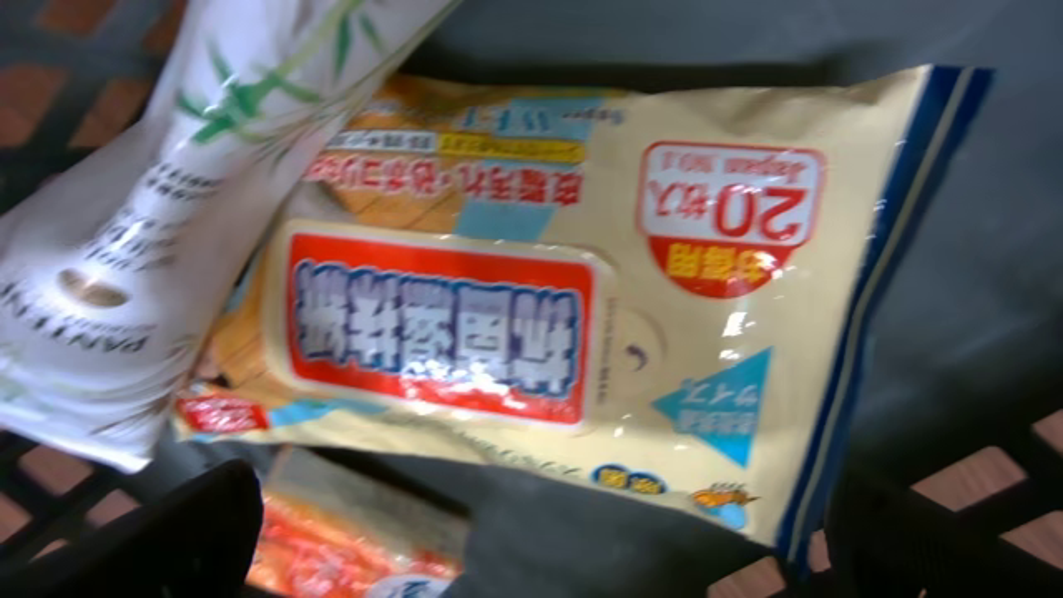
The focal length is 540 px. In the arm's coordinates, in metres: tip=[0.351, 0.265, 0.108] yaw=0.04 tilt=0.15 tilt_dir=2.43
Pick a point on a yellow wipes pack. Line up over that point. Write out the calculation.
Yellow wipes pack: pixel (577, 316)
Where the gripper would land: (548, 381)
Offset right in the picture ~ 0.007 m
Offset up in the picture ~ 0.017 m
Picture right, in the arm's axes = (cos(yaw), sin(yaw)) = (cos(0.04), sin(0.04)) = (0.999, 0.040)
Picture up, in the arm's axes = (-sin(yaw), cos(yaw)) = (-0.040, 0.999)
Move = offset right * picture right + offset up * picture up = 0.007 * (0.999, 0.040) + 0.017 * (-0.040, 0.999) = (0.006, 0.017) m
Goal = tip + move = (0.351, 0.265) + (0.006, 0.017) = (0.357, 0.282) m
Distance to move = sqrt(0.006**2 + 0.017**2) = 0.018 m
Lined up before moving (within 0.02 m)? 0.018 < 0.02, so yes
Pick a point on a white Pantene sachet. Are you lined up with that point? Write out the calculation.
White Pantene sachet: pixel (127, 243)
Where the gripper would land: (548, 381)
Offset right in the picture ~ -0.080 m
Offset up in the picture ~ 0.038 m
Picture right, in the arm's axes = (cos(yaw), sin(yaw)) = (cos(0.04), sin(0.04)) = (0.999, 0.040)
Picture up, in the arm's axes = (-sin(yaw), cos(yaw)) = (-0.040, 0.999)
Move = offset right * picture right + offset up * picture up = -0.080 * (0.999, 0.040) + 0.038 * (-0.040, 0.999) = (-0.081, 0.035) m
Goal = tip + move = (0.351, 0.265) + (-0.081, 0.035) = (0.270, 0.300) m
Distance to move = sqrt((-0.081)**2 + 0.035**2) = 0.088 m
Lined up (within 0.02 m)? 0.088 >= 0.02, so no
